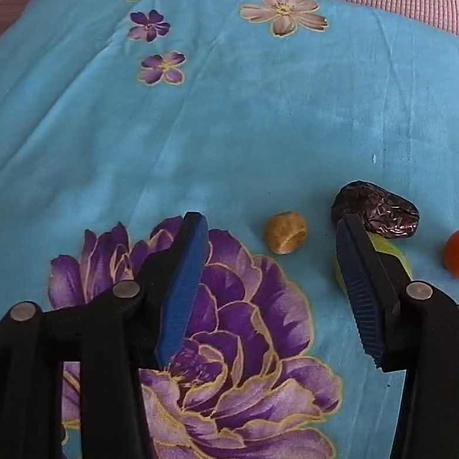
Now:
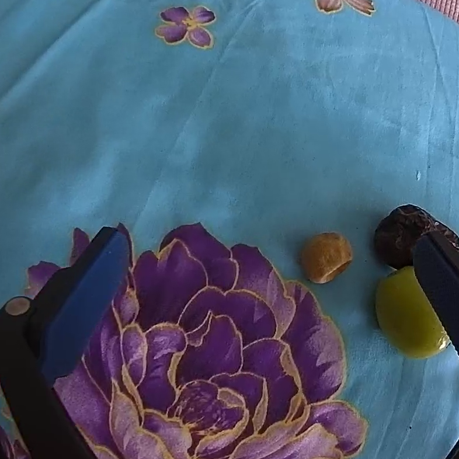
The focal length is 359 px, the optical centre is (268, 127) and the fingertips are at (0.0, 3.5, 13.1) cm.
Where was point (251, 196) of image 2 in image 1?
[220, 192]
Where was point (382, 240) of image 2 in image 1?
[334, 213]
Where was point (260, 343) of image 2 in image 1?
[232, 305]
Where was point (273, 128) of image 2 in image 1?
[235, 137]
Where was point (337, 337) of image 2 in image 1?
[302, 300]
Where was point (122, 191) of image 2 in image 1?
[119, 199]
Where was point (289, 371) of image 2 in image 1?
[260, 330]
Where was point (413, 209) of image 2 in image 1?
[361, 183]
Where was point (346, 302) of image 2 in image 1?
[307, 269]
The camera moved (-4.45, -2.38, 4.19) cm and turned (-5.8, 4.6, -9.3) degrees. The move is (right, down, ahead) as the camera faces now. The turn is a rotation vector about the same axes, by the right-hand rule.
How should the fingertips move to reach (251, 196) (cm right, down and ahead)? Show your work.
In image 1: (220, 192)
Lens distortion: small
Corrected for the turn = (220, 192) rotated by (5.8, -4.6, 9.3) degrees = (184, 145)
Parallax in x = 184 - 251 = -67 px
Pixels from centre = 184 - 268 = -84 px
Depth = (focal length * move right - pixels from centre * move ahead) / parallax = (359 * (-4.45) - (-84) * 4.19) / (-67) = (-1597.55 - (-351.96)) / (-67) = -1245.59 / (-67) = 18.6 cm
Right of the camera = (x - centre x) * depth / focal length = (251 - 268) * 18.6 / 359 = -0.9 cm
Down from the camera = (y - centre y) * depth / focal length = (196 - 127) * 18.6 / 359 = 3.6 cm
Offset = (right, down, depth) - fingertips = (-0.9, 3.6, 18.6) - (0.0, 3.5, 13.1) = (-0.9, 0.1, 5.5) cm
If I closed now, would that point be between the fingertips? no
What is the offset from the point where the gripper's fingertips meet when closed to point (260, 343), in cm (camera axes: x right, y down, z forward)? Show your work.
In image 1: (232, 305)
Lens distortion: too large to triangulate
Depth ~ 14.1 cm
Right of the camera ~ -0.4 cm
Down from the camera ~ 9.7 cm
Offset = (right, down, depth) - fingertips = (-0.4, 9.7, 14.1) - (0.0, 3.5, 13.1) = (-0.4, 6.2, 1.0) cm
If I closed now, would that point be between the fingertips? no
